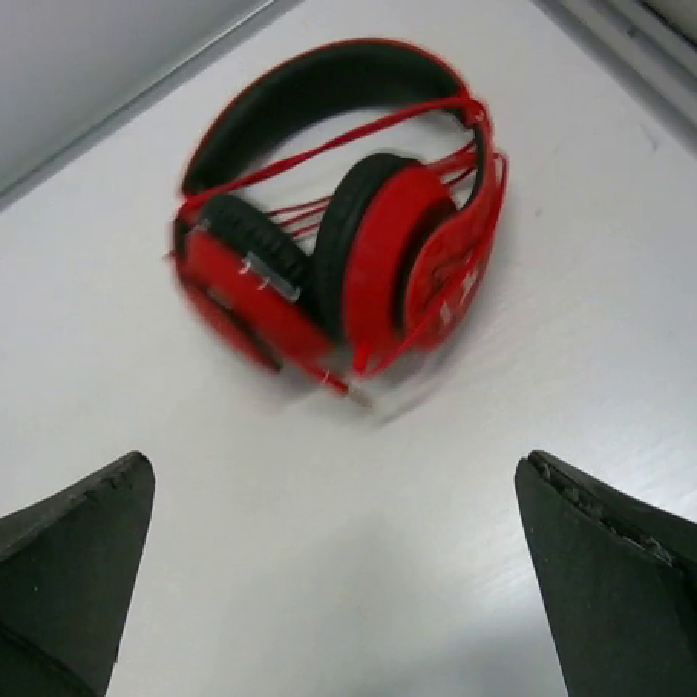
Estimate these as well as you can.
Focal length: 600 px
forward gap from the gripper tips along the approach axis to the red ear cup at (x=408, y=207): 0.121m.
forward gap from the gripper tips along the approach axis to the red headphones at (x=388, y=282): 0.098m.
the red headphones sideways distance from gripper: Right by 0.020m.
lateral correction for the red ear cup at (x=408, y=207): Right by 0.028m.
